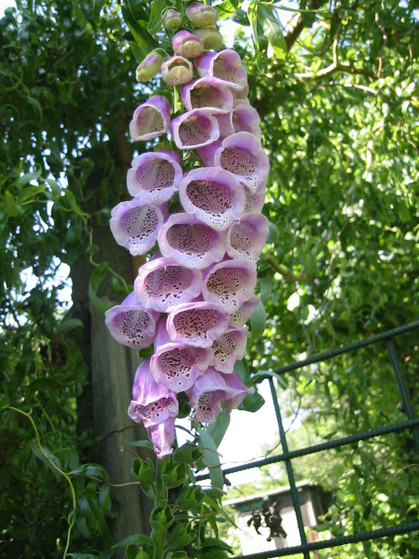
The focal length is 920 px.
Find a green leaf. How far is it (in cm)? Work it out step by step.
Position in the image: (211, 458)
Opposite edges: (202, 429), (221, 490)
Size in pixels = sqrt((221 - 202)^2 + (490 - 429)^2) = 64 px
True size ≈ 4.3 cm
Distance from the camera = focal length * true size / size in pixels = 920 * 4.3 / 64 = 61.8 cm
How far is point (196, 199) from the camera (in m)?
0.586
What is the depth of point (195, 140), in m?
0.601
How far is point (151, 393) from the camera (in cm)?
57.7
